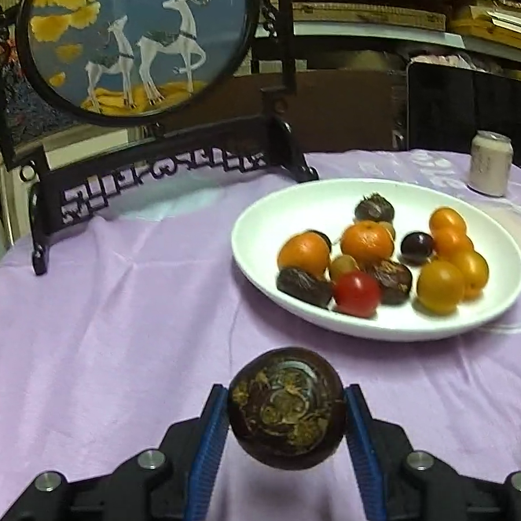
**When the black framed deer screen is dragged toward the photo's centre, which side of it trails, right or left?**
left

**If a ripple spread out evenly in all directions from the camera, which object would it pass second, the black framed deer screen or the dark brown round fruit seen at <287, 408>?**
the black framed deer screen

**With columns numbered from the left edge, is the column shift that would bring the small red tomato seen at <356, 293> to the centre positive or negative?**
negative

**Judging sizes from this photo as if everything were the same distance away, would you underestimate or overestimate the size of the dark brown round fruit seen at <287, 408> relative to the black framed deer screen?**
overestimate

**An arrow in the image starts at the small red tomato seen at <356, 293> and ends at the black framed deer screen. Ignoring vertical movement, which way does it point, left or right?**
left

